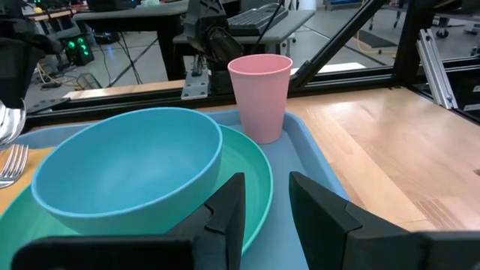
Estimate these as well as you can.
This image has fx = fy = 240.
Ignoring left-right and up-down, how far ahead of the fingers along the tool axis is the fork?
18.0 cm
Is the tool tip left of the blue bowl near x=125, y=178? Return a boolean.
false
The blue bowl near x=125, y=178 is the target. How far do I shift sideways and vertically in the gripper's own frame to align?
13.5 cm to the left / 7.4 cm down
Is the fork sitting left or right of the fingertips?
left
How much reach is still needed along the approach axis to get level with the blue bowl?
13.0 cm
